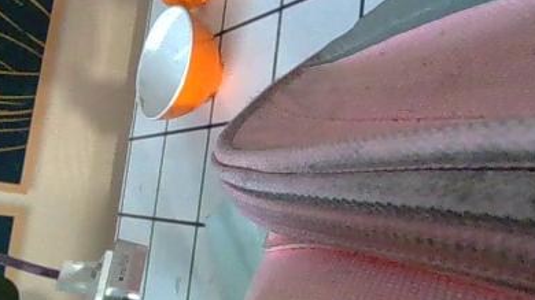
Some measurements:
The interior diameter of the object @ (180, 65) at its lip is 4 inches.
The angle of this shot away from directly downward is 54 degrees.
